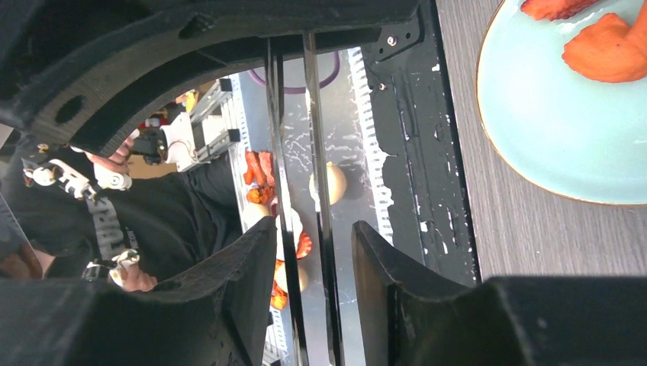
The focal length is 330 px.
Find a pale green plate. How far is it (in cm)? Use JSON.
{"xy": [564, 121], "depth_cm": 26.0}
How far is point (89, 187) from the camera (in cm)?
92.4
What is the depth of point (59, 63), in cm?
6.0
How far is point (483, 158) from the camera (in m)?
0.32
